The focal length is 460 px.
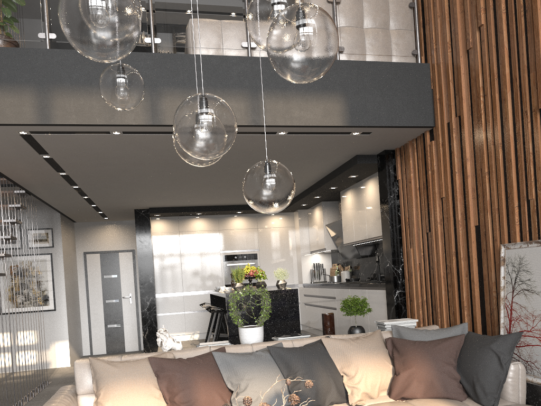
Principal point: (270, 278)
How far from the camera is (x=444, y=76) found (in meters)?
4.23

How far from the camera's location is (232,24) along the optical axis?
4.08 metres

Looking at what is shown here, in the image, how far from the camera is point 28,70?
12.0 feet

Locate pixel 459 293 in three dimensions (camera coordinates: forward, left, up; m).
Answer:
(4.22, -1.72, -0.14)

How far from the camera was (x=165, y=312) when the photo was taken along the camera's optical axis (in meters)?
8.46

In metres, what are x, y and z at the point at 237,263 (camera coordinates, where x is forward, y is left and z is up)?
(8.75, 0.63, 0.28)

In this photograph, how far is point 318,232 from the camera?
322 inches

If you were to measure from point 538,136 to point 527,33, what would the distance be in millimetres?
738

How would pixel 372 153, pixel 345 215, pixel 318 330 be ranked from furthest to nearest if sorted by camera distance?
pixel 318 330 > pixel 345 215 > pixel 372 153

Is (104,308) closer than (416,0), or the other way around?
(416,0)

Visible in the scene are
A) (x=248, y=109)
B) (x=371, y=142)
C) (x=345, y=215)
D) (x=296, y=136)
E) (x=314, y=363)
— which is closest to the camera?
(x=314, y=363)

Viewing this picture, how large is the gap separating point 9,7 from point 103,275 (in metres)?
6.06

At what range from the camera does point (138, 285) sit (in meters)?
9.41

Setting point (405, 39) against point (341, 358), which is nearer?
point (341, 358)

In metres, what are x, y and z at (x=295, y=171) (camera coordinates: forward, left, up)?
(5.90, -0.32, 1.37)

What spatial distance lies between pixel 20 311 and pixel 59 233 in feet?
4.81

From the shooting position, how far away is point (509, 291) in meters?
3.50

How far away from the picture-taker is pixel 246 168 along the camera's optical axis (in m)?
5.62

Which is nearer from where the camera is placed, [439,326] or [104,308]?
[439,326]

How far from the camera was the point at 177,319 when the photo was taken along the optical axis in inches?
335

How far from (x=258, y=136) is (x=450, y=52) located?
186cm

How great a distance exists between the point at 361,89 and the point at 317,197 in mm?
3201

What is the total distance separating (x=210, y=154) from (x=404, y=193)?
12.4ft
